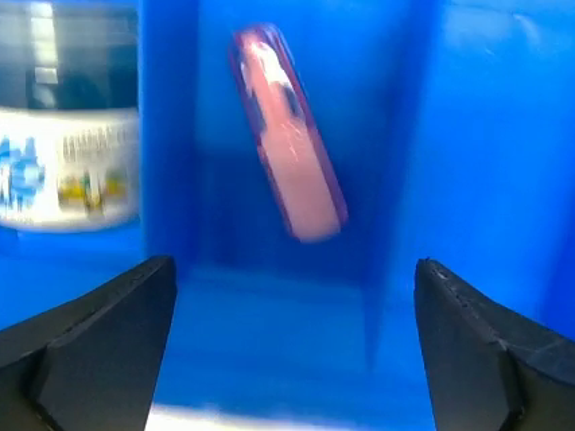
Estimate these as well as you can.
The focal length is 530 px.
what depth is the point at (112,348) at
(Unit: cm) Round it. 11 cm
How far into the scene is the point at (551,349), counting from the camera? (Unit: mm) 81 mm
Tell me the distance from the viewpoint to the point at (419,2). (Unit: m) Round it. 0.19 m
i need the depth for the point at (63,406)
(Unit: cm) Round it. 9 cm
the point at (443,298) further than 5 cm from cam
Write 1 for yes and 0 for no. 1
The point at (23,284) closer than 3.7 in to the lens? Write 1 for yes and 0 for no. 0
